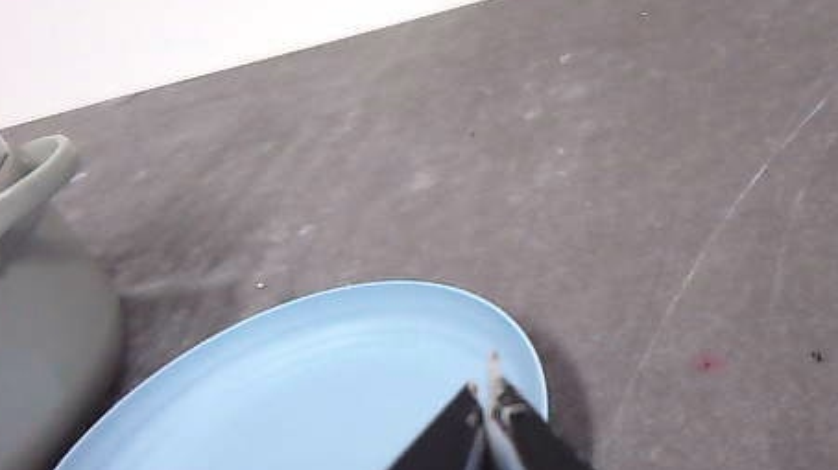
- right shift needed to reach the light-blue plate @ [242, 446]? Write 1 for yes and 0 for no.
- 0
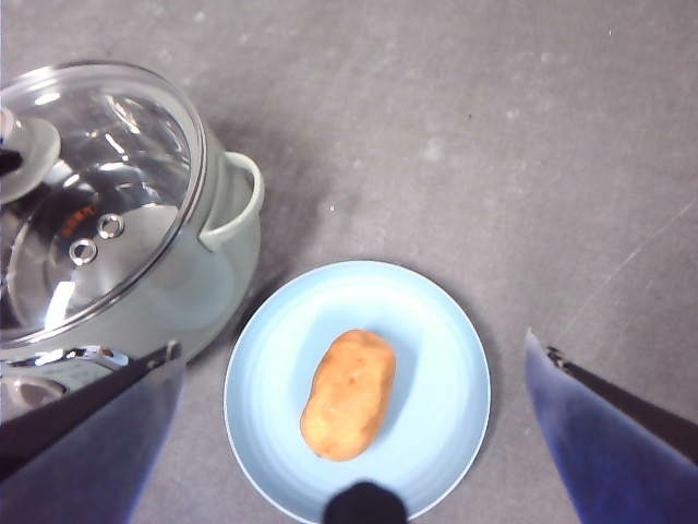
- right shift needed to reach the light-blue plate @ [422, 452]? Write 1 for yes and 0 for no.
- 1
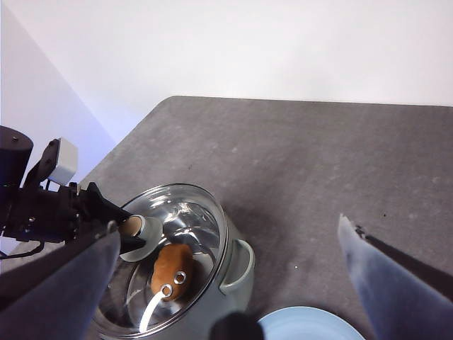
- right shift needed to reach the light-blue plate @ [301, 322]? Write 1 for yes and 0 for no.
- 1
